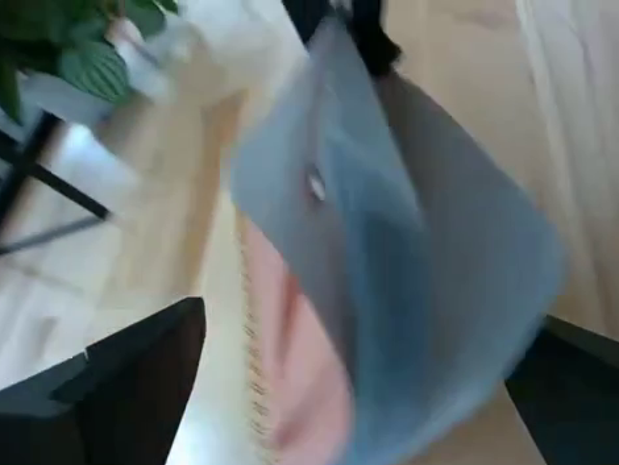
1. How far are you from the plant? Measure from the fingertips. I need it in mm. No need to be exact. Spell it out.
three hundred ninety-eight millimetres
